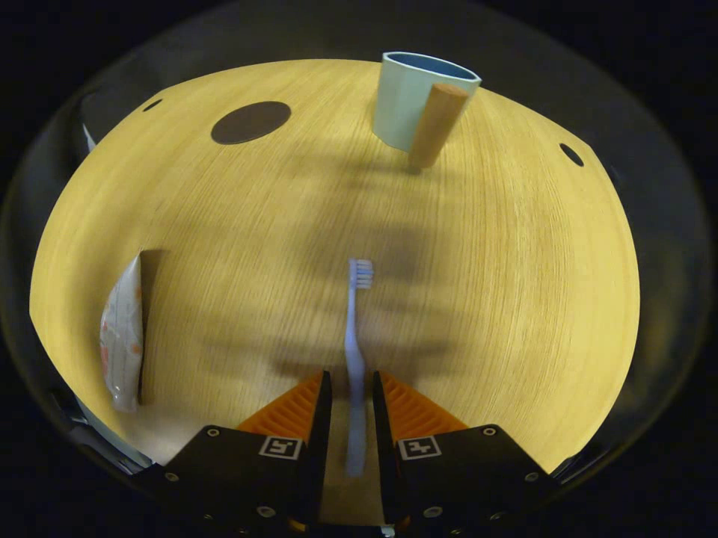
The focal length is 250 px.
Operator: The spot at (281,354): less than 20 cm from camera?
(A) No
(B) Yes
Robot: (B)
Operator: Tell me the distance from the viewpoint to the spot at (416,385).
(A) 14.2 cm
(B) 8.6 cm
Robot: (A)
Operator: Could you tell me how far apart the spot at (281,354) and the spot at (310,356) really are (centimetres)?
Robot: 2.0 cm
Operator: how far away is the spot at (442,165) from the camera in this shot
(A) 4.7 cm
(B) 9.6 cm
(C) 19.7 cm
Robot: (C)
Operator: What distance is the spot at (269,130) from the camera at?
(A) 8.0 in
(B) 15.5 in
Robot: (A)
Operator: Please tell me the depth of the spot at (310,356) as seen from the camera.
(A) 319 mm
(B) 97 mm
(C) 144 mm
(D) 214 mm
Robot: (C)
